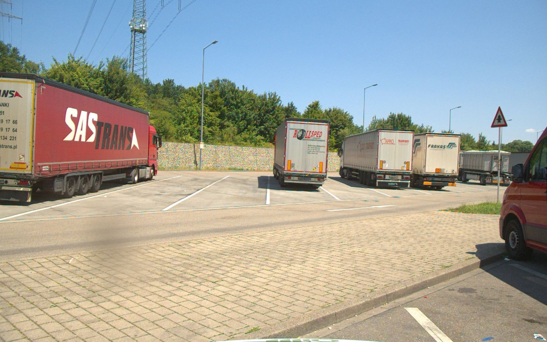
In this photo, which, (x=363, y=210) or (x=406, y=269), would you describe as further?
(x=363, y=210)

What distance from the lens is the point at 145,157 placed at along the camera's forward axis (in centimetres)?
2743

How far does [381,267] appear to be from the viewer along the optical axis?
673 centimetres

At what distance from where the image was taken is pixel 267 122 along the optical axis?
60319 millimetres

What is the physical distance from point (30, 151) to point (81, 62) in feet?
112

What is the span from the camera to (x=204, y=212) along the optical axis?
14.9 meters

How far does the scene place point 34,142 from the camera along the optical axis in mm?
14562

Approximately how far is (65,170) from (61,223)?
19.3ft

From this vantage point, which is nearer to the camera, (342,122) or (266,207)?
(266,207)

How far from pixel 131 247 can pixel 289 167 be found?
64.3 feet

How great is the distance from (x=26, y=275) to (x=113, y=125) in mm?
17172

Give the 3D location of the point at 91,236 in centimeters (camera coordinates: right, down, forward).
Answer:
(-379, 132, 935)

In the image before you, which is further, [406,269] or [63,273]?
[406,269]

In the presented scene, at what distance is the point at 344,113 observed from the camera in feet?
241

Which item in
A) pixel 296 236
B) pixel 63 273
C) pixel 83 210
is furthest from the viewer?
pixel 83 210

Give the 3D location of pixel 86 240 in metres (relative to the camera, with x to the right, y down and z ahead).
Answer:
(-3.69, 1.33, 8.88)

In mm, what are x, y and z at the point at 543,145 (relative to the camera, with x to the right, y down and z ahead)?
(4347, -350, 7525)

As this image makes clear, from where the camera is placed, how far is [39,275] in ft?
18.7

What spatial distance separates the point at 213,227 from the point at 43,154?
7624 millimetres

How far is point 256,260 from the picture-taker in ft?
22.5

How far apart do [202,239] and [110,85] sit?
39.7 meters

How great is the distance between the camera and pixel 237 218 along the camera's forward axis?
43.6 feet

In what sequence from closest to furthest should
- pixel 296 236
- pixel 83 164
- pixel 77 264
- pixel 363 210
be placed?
pixel 77 264
pixel 296 236
pixel 363 210
pixel 83 164
